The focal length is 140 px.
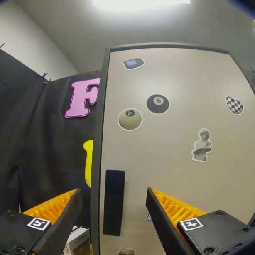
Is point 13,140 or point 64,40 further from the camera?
point 64,40

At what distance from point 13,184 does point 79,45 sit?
212.0cm

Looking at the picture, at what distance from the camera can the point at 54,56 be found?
4.960 feet

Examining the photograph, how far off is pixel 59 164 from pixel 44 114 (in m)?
0.439

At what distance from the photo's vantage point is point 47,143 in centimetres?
72.3

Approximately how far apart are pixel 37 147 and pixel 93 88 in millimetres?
559

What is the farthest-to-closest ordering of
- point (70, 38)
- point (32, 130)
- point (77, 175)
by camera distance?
point (70, 38) → point (32, 130) → point (77, 175)

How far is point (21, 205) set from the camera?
534 mm

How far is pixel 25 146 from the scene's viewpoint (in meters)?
0.730

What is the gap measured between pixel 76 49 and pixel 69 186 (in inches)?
83.74

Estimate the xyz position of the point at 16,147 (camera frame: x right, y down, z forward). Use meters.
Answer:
(-0.717, 0.136, 0.659)

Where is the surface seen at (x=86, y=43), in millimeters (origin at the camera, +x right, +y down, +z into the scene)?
(-562, -1437, 1586)

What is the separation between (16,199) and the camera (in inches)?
20.31

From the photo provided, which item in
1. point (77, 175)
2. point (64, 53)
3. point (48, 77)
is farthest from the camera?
point (64, 53)

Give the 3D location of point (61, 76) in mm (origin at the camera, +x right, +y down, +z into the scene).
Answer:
(-953, -891, 1736)

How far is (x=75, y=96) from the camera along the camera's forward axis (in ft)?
2.700

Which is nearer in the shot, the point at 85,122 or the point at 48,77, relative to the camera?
the point at 85,122

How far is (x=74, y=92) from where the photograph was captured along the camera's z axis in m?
0.839

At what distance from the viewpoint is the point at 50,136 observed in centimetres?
74.3

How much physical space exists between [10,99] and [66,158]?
2.011 feet

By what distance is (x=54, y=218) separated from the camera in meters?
0.067

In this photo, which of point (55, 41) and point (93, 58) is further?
point (93, 58)

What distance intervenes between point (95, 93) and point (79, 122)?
0.747ft
